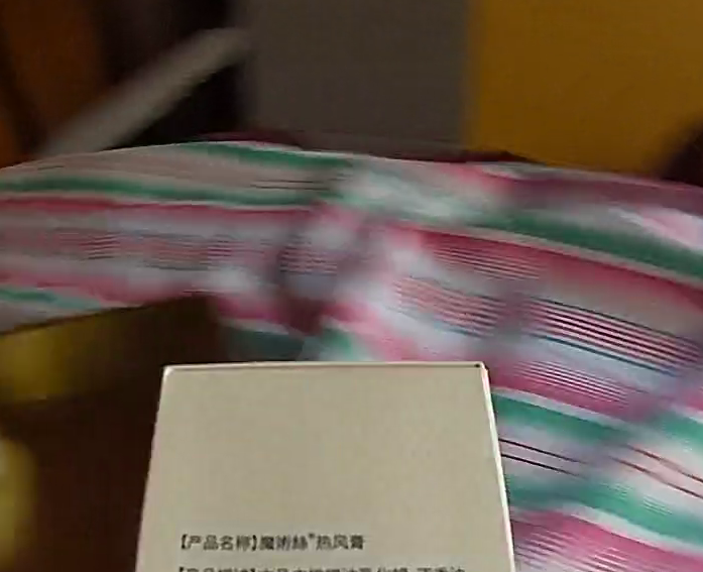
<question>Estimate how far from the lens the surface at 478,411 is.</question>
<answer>about 8.5cm</answer>
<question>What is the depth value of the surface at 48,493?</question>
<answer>about 26.8cm</answer>
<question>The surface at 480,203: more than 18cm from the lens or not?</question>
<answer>yes</answer>
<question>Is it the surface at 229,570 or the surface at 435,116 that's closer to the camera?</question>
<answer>the surface at 229,570</answer>
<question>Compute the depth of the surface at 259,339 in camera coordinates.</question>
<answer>about 32.6cm</answer>
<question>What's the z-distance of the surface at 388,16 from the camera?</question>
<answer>about 84.8cm</answer>
